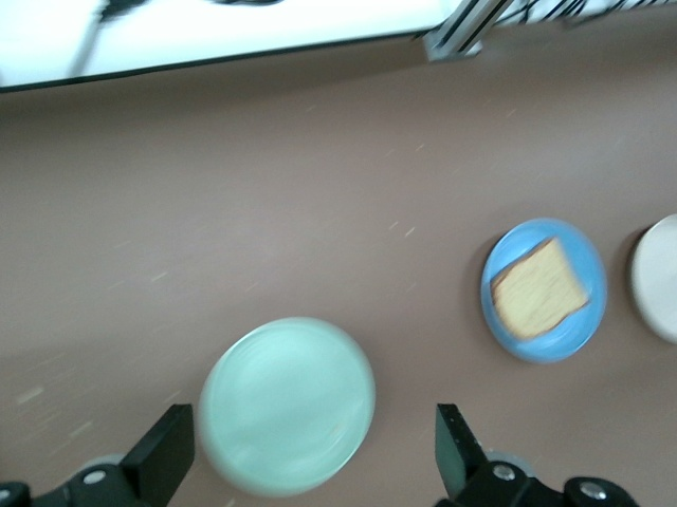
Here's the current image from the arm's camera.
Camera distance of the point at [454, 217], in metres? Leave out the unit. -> 0.585
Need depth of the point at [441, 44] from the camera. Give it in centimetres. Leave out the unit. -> 59.2
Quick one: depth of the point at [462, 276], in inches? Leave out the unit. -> 22.8
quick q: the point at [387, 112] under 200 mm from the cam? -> nope
